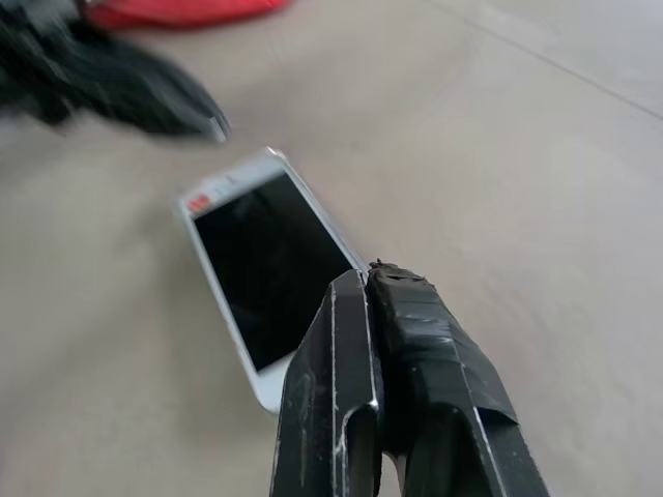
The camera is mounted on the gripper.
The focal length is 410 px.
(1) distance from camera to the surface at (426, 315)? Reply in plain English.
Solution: Along the camera's viewing axis, the surface at (426, 315) is 6.9 centimeters out.
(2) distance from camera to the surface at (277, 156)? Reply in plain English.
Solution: Along the camera's viewing axis, the surface at (277, 156) is 21.9 centimeters out.
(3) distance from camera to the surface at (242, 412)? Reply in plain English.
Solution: Along the camera's viewing axis, the surface at (242, 412) is 15.3 centimeters out.
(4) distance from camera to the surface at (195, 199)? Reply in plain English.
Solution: Along the camera's viewing axis, the surface at (195, 199) is 21.4 centimeters out.
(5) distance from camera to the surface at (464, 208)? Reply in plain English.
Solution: Along the camera's viewing axis, the surface at (464, 208) is 18.1 centimeters out.
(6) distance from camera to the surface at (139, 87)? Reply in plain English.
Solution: Along the camera's viewing axis, the surface at (139, 87) is 14.7 centimeters out.
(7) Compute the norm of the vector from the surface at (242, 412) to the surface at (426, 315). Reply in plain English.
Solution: A straight line from the surface at (242, 412) to the surface at (426, 315) would be 11.0 centimeters long.
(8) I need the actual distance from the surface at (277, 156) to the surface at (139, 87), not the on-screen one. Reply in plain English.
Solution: distance from the surface at (277, 156) to the surface at (139, 87) is roughly 8.3 centimeters
